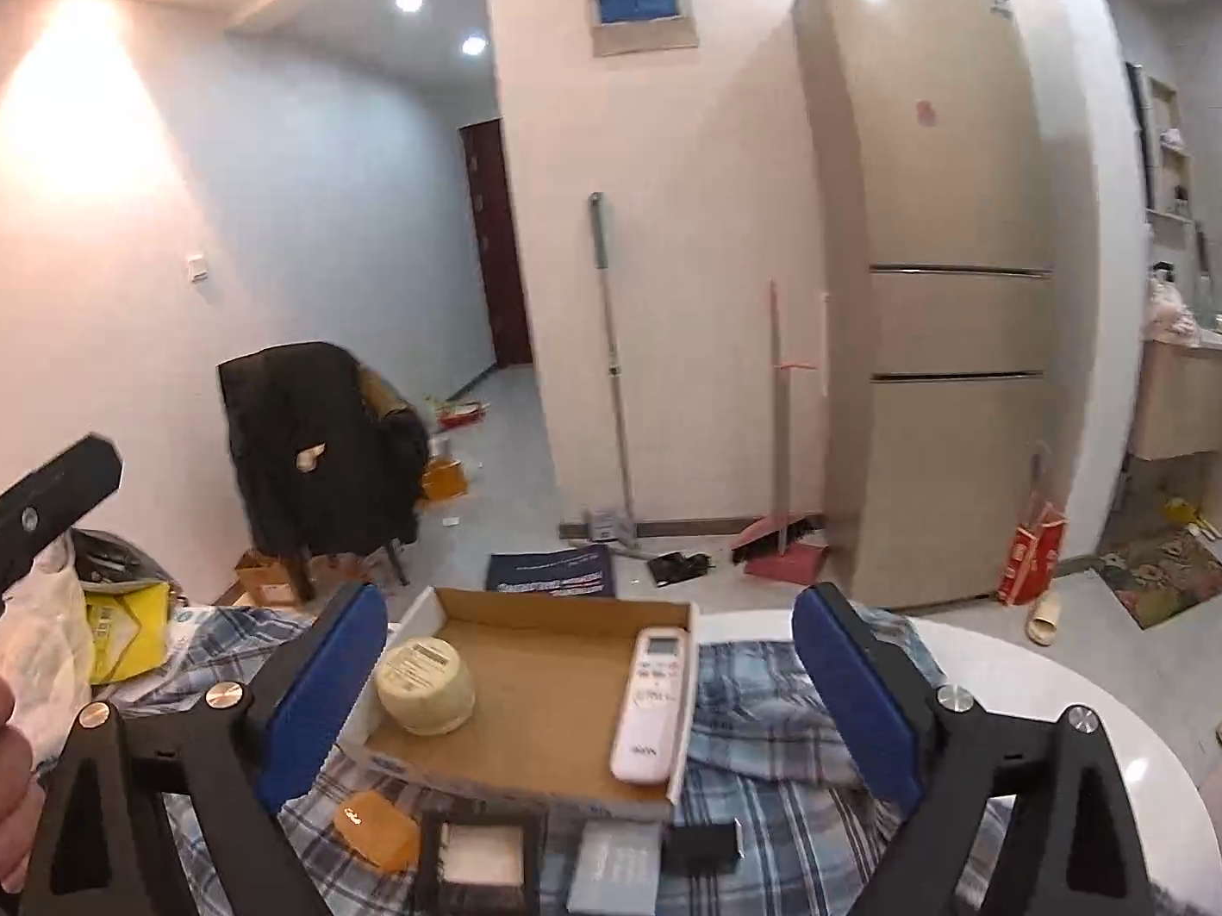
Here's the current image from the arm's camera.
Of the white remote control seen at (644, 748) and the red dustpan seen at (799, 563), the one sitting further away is the red dustpan.
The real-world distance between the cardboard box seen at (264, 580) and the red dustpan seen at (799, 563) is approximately 1.822 m.
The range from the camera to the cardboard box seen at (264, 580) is 1.618 m.
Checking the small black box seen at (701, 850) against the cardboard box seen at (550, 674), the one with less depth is the small black box.
